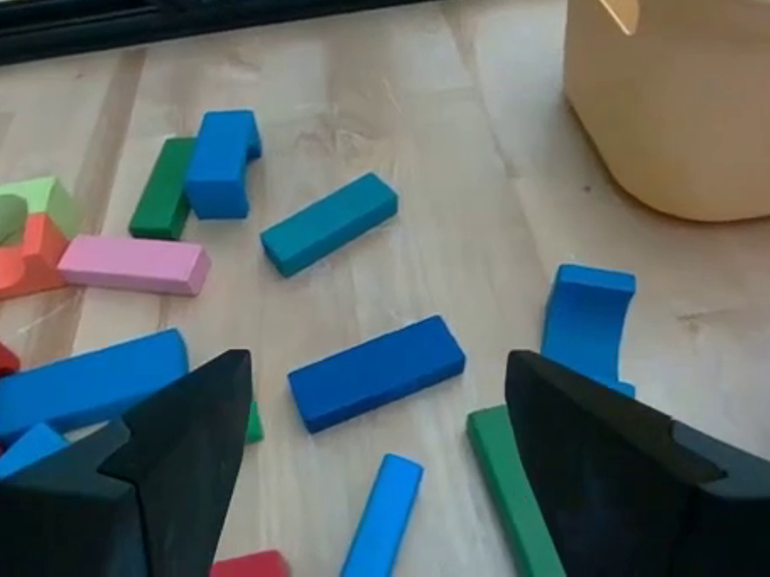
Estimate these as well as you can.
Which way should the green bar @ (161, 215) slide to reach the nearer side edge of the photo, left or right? left
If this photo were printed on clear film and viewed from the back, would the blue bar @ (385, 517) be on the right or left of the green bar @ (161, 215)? left
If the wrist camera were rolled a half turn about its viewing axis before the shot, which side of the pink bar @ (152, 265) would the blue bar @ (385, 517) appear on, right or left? left
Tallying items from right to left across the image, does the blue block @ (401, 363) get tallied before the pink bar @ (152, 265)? yes
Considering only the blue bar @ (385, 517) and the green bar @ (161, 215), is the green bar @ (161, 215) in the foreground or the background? the background
